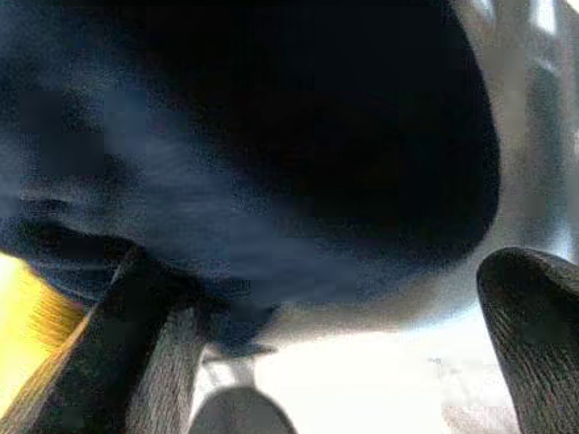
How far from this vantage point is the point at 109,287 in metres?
0.07

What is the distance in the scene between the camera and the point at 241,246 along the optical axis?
0.08m

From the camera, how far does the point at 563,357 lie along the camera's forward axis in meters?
0.07

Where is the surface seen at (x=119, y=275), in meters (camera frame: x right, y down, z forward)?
(-0.024, 0.009, 0.077)

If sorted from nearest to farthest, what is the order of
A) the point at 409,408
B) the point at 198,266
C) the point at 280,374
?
the point at 198,266
the point at 409,408
the point at 280,374

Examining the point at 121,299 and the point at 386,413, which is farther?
the point at 386,413

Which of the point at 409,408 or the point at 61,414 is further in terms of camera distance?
the point at 409,408

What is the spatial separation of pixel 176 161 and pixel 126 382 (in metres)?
0.03

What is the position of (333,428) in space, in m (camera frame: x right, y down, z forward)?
(0.063, 0.310, 0.760)

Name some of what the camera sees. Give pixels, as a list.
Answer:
- navy cloth [221, 121]

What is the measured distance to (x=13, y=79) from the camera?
6.2 centimetres

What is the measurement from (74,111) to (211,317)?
0.04m

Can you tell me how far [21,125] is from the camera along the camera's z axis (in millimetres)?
64

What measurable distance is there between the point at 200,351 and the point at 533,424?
5.4 cm

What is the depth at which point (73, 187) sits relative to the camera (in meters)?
0.07

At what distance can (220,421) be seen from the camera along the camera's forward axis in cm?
87.6

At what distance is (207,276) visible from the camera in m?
0.08
